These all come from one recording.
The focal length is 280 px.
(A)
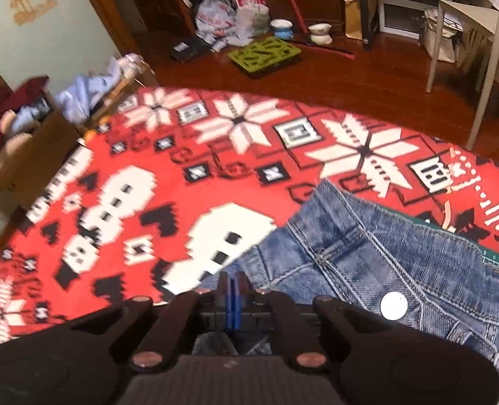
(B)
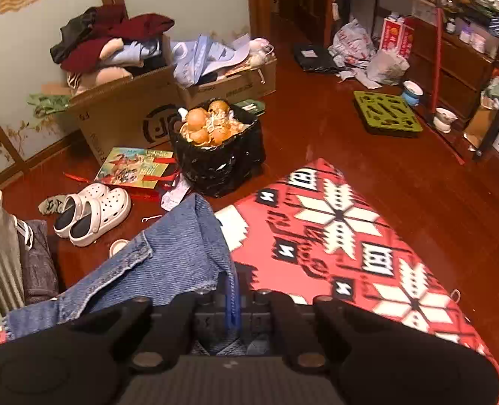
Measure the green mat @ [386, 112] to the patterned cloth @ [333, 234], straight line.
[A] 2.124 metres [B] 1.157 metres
[B]
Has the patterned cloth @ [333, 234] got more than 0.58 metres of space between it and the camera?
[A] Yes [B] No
[B]
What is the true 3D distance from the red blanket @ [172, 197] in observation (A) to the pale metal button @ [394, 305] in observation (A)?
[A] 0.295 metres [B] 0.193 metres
[B]
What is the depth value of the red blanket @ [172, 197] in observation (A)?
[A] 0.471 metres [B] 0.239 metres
[B]
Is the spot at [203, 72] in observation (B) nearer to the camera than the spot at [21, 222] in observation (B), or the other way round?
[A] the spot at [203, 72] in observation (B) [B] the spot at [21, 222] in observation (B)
[B]
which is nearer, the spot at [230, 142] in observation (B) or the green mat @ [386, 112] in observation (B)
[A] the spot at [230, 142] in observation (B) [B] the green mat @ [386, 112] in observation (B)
[A]
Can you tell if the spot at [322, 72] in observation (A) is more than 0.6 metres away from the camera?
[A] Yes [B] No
[A]
